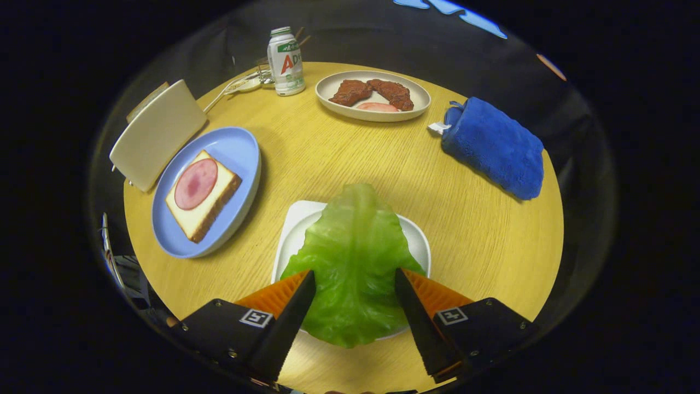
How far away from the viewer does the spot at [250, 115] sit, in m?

0.259 metres from the camera.

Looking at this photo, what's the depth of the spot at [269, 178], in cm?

It's roughly 19.7 centimetres from the lens.

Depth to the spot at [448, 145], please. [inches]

Its depth is about 8.6 inches.

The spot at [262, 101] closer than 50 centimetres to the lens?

yes

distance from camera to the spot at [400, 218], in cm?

Somewhere near 16.8 centimetres.

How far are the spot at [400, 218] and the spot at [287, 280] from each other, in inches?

About 4.8 inches, straight-line.

